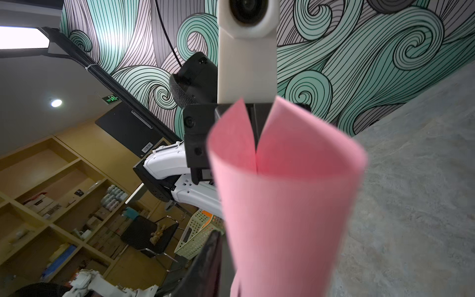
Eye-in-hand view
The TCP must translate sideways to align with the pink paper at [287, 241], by 15 mm right.
